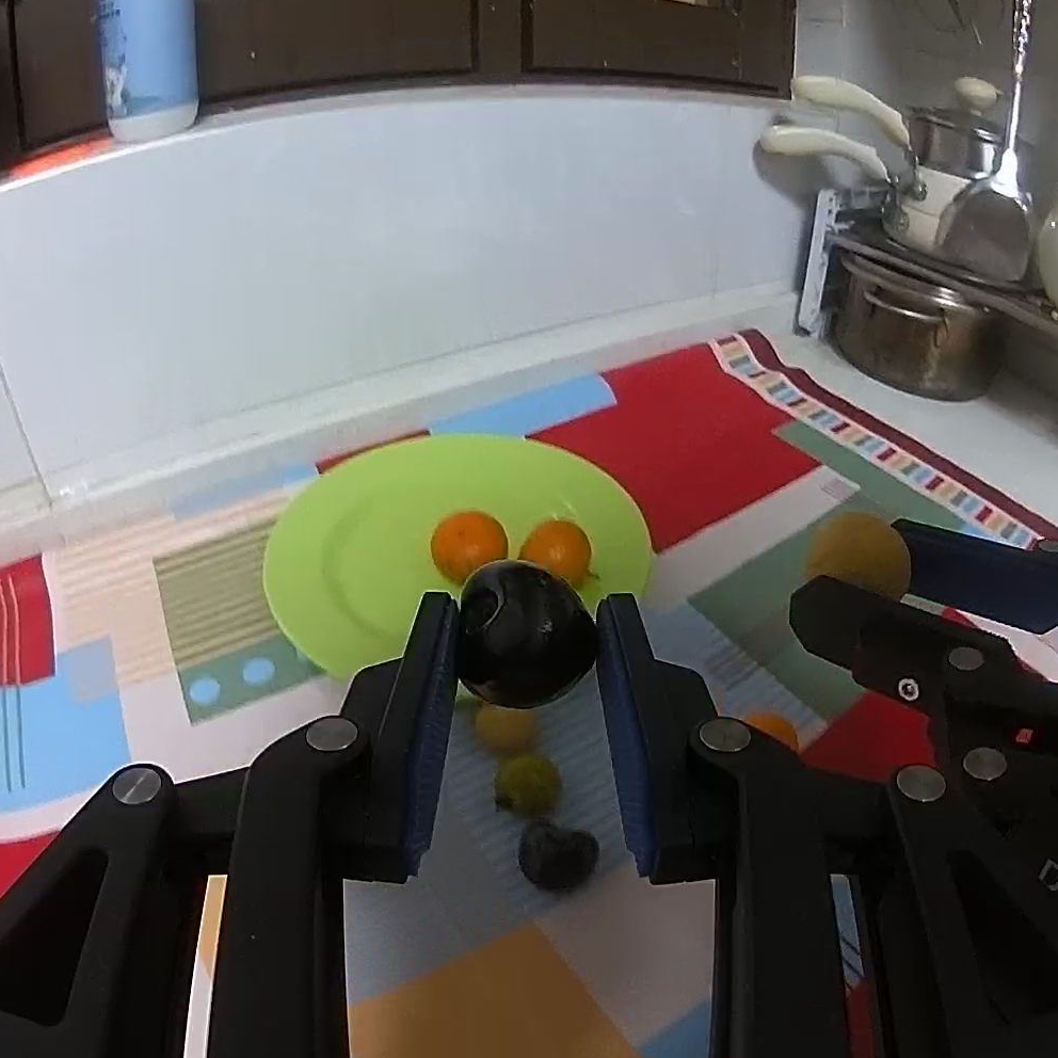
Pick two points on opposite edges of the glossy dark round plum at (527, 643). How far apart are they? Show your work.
Real span ≈ 2.7 cm
Edges: (527, 564), (527, 707)
Span in pixels = 707 - 564 = 143 px
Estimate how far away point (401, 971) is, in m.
0.183
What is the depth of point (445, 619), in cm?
11.4
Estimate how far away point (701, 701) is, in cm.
9.2
